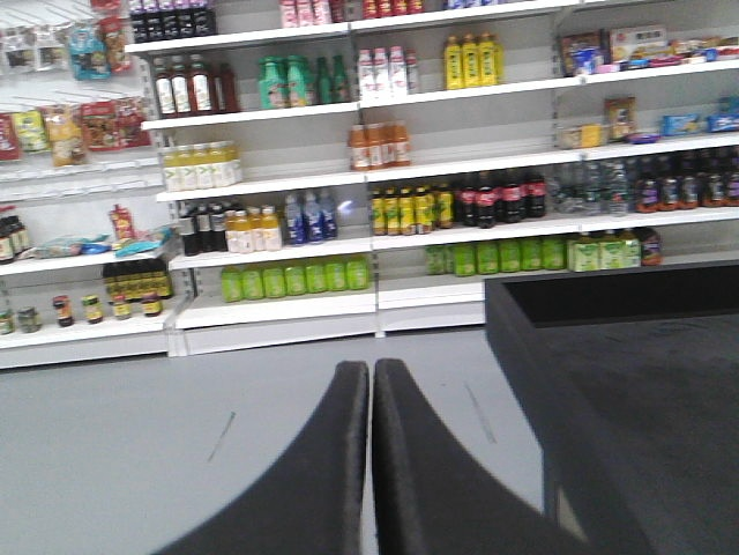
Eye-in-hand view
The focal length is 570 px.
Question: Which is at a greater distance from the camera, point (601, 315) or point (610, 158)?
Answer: Point (610, 158).

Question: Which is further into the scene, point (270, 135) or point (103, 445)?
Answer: Point (270, 135).

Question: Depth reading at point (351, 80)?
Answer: 253 centimeters.

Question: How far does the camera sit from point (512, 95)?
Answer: 254 centimeters.

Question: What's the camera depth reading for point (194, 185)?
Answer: 237 centimeters.

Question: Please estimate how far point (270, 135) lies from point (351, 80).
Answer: 44 centimeters.

